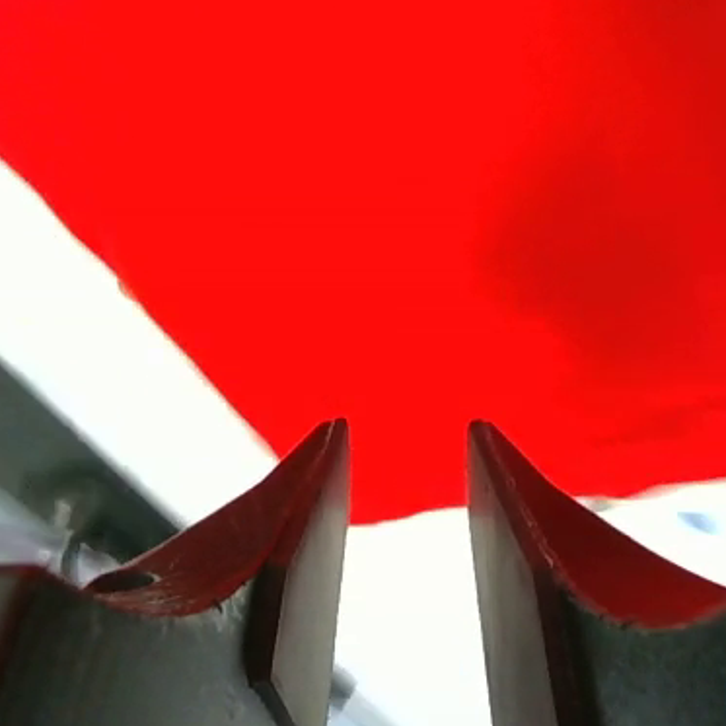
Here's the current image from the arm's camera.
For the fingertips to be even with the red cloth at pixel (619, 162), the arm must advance 4 centimeters.
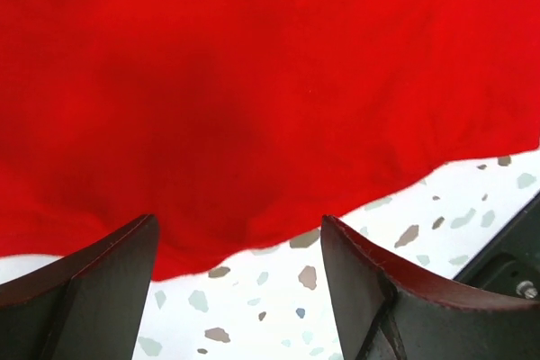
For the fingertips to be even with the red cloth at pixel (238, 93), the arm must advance 6 centimeters.
